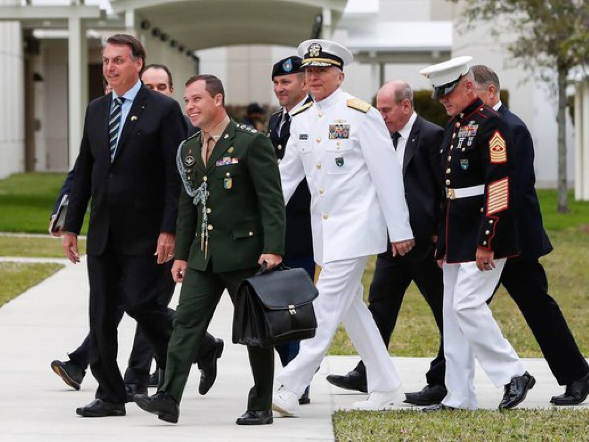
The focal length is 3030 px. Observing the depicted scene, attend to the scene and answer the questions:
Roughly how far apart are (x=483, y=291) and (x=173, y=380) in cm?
178

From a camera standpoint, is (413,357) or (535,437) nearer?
(535,437)

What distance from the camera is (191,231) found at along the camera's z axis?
1467cm

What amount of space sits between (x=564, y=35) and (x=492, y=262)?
3257cm

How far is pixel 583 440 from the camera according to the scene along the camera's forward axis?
13.4m

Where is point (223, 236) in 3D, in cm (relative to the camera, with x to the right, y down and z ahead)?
(-34, 7, 1434)

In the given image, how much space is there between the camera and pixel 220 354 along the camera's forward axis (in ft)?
53.1

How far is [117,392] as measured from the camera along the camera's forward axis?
14981 millimetres

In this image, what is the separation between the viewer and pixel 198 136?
14694 millimetres

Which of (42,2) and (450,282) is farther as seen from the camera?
(42,2)

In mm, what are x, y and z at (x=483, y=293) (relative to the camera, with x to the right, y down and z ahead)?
(939, 358, 15019)

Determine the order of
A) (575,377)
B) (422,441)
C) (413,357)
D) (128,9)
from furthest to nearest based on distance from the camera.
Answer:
1. (128,9)
2. (413,357)
3. (575,377)
4. (422,441)

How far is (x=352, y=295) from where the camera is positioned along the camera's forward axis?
15.1 m

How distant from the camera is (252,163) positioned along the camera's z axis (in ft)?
46.8

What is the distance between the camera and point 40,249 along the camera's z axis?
3664 cm

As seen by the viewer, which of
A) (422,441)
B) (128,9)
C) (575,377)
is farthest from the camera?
(128,9)

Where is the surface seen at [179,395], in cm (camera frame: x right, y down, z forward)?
(-54, 82, 1423)

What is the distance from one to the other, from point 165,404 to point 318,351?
1.02m

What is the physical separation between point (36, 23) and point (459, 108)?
4870 cm

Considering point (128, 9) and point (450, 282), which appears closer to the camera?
point (450, 282)

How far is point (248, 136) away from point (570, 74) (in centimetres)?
5045

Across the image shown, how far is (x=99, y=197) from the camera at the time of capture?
49.4 feet

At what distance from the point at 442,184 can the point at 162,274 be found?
174 centimetres
